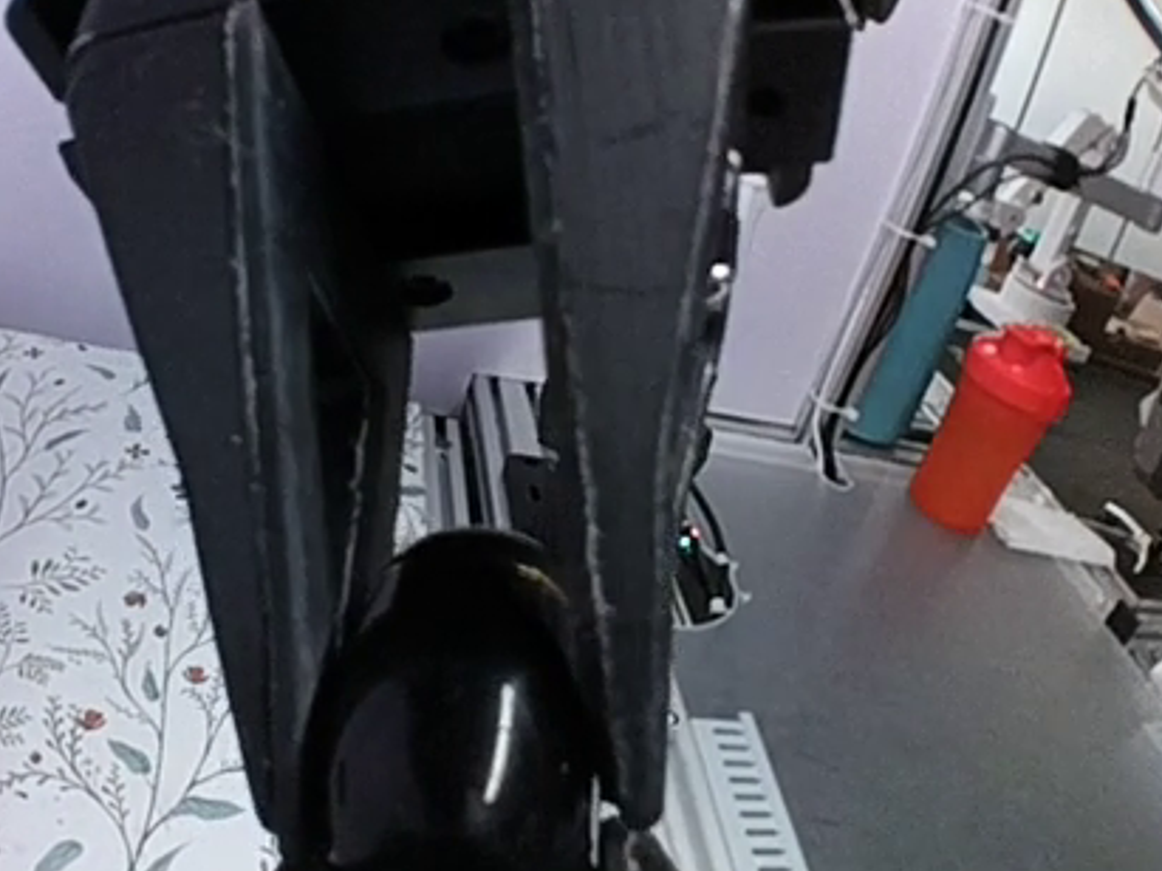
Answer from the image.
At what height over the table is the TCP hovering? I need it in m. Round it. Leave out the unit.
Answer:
0.25
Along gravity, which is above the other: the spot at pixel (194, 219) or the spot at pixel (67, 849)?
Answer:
spot at pixel (194, 219)
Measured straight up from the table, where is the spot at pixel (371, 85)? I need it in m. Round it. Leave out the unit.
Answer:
0.32
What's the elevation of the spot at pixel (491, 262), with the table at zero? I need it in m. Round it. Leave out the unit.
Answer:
0.29
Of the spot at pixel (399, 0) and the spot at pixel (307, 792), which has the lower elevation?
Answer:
spot at pixel (307, 792)
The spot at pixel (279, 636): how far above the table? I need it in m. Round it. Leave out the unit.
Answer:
0.28
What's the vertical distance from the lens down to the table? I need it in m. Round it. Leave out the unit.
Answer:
0.34
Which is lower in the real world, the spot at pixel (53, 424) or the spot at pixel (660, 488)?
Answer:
spot at pixel (53, 424)
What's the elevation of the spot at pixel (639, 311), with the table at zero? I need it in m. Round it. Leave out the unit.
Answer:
0.31
